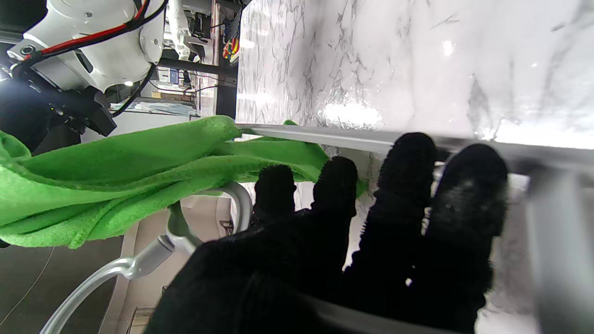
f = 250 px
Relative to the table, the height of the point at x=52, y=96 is 28 cm.
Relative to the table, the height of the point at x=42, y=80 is 29 cm.
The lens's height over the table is 16 cm.
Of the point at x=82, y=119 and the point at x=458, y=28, the point at x=458, y=28 is lower.
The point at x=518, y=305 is 0 cm above the table.
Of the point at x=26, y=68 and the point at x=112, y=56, the point at x=112, y=56 is lower.
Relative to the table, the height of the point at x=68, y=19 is 26 cm.
